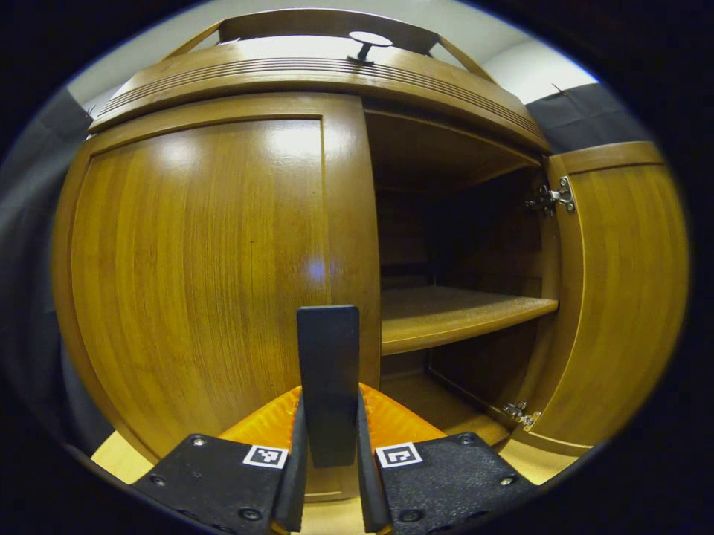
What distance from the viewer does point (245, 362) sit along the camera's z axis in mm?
132

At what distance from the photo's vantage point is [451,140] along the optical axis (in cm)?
21.3

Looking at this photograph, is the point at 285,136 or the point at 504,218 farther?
the point at 504,218

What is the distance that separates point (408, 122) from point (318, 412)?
10.41 inches

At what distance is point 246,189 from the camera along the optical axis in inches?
5.17

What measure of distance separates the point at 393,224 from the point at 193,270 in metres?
0.445

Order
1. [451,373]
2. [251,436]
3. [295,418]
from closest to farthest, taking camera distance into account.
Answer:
[251,436]
[295,418]
[451,373]

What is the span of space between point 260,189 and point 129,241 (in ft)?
0.342

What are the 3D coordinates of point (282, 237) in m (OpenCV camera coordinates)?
(-0.045, -0.021, 0.139)

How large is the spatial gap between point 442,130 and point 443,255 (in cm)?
35.2

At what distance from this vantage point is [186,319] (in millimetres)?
120

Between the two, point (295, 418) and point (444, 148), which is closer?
point (295, 418)

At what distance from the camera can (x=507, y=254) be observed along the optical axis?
32.8cm

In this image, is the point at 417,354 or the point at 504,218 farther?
the point at 417,354

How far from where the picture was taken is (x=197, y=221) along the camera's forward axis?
12.2cm

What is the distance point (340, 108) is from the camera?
5.74 inches

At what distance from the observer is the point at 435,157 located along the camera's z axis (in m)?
0.270

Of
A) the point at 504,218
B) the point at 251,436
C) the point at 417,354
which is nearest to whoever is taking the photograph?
the point at 251,436

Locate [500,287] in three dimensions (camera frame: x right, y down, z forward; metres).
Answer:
(0.243, 0.037, 0.348)

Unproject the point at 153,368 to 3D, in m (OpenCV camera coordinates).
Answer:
(-0.144, 0.084, 0.109)

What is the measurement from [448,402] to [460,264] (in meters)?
0.337

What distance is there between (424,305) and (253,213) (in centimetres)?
25.4

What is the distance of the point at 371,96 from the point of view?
15.5 centimetres
